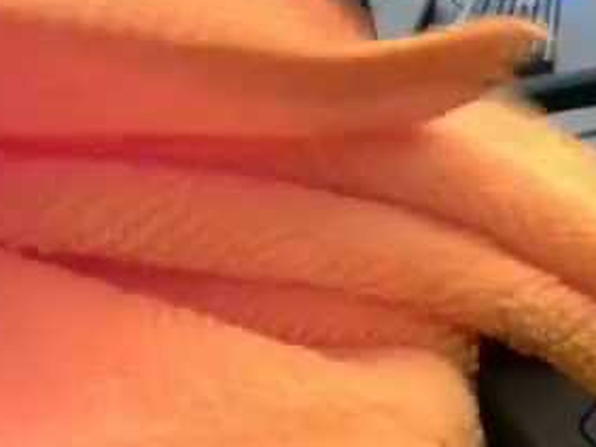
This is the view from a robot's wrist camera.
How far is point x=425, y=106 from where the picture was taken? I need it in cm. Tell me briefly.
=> The depth at point x=425, y=106 is 8.1 cm.
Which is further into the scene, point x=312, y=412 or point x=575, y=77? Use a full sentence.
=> Between point x=312, y=412 and point x=575, y=77, the one lying at greater depth is point x=575, y=77.
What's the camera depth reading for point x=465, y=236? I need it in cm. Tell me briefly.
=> Along the camera's viewing axis, point x=465, y=236 is 8.3 cm out.
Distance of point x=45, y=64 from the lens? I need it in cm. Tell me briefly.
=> The depth of point x=45, y=64 is 7.6 cm.
